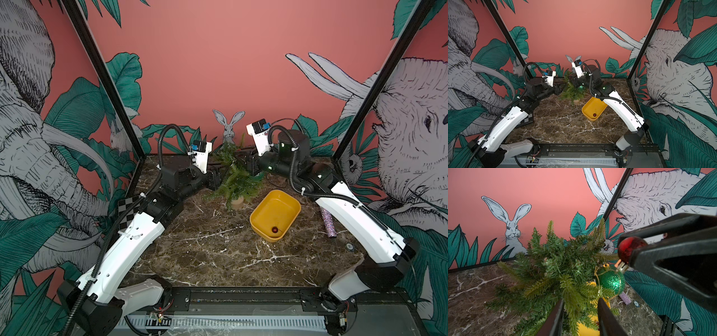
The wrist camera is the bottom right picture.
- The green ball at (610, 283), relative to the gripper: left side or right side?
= right
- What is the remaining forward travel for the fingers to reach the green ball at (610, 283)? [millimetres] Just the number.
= 65
